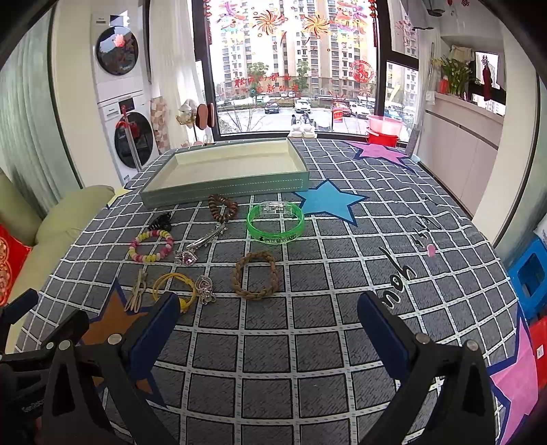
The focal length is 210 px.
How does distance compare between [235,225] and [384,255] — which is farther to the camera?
[235,225]

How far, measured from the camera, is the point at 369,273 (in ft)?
0.674

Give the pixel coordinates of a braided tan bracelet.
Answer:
[255,275]

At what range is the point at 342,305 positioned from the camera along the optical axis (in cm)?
18.0

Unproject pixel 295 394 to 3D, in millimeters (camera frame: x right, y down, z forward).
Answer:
(21, 121, 123)

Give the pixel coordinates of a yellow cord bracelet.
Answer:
[174,288]

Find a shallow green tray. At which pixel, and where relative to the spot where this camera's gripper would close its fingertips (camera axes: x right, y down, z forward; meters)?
(226, 193), offset (-0.068, -0.100, 0.199)

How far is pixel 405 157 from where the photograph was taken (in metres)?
0.480

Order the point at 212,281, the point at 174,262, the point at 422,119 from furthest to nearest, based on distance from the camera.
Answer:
the point at 422,119 → the point at 174,262 → the point at 212,281

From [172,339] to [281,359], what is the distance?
9.9 centimetres

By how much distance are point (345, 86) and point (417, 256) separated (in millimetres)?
2144

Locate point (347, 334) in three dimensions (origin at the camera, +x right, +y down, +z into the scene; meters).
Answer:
(0.069, 0.087, 0.157)

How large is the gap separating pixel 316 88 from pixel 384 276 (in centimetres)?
214.7

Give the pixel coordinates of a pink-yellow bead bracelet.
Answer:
(151, 246)

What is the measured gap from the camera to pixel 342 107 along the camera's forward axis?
5.833ft

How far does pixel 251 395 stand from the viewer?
0.407ft

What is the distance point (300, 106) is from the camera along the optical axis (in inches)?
72.89

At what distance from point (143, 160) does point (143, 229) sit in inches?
65.44

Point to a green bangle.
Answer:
[275,226]

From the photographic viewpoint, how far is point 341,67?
58.54 inches

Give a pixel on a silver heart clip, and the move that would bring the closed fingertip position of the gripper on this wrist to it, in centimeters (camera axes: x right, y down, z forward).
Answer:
(188, 258), offset (-9.2, -0.8, 9.8)

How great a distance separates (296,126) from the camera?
1.912 metres

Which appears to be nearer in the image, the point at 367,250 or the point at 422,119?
the point at 367,250
